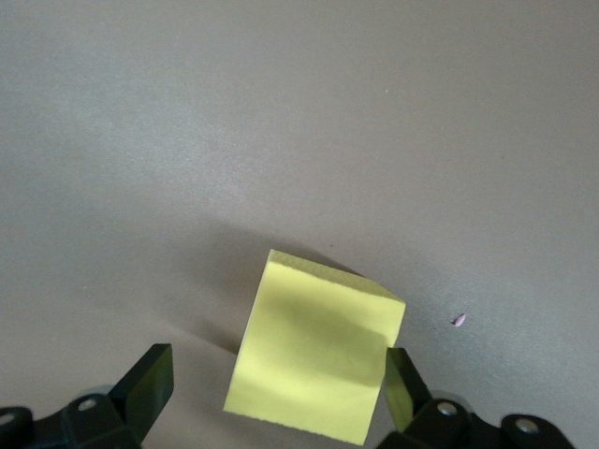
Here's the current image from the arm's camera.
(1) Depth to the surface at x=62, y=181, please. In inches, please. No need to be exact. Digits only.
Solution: 8
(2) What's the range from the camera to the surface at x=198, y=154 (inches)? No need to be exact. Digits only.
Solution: 8
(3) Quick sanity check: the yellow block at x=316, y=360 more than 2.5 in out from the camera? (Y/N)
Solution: Y.
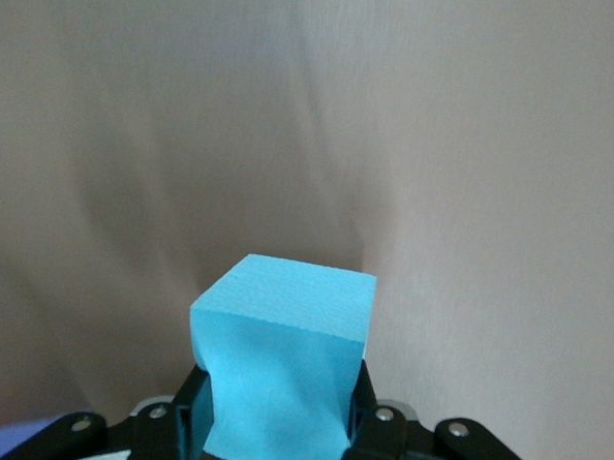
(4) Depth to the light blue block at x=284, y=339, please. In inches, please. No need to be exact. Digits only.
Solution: 5
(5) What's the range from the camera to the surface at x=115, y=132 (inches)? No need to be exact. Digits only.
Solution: 7
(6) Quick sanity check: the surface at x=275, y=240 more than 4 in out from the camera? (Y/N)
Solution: Y.
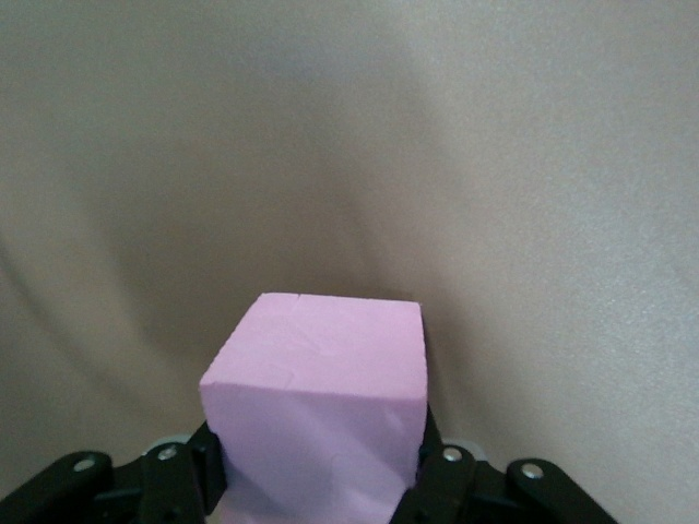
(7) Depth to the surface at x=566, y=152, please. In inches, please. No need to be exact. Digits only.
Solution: 6
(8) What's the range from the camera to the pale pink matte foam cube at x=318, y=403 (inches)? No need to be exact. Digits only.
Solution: 5
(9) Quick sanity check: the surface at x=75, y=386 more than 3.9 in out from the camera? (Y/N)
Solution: Y.
